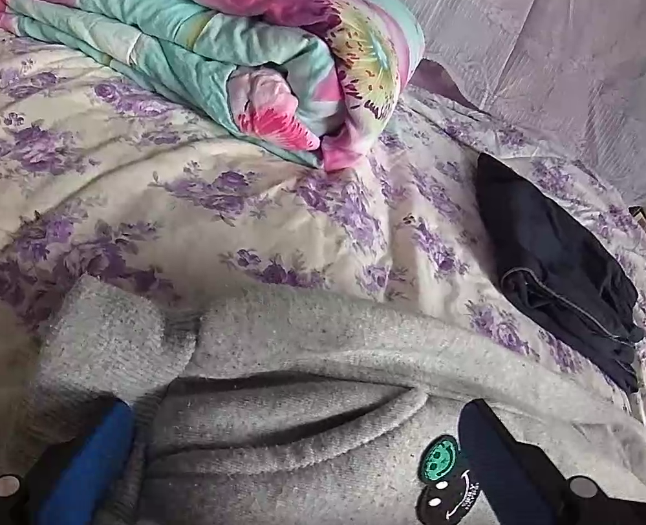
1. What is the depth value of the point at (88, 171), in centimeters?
around 17.0 cm
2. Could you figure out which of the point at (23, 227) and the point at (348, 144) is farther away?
the point at (348, 144)
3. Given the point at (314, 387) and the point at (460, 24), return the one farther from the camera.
the point at (460, 24)
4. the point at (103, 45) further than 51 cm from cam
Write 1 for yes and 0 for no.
0
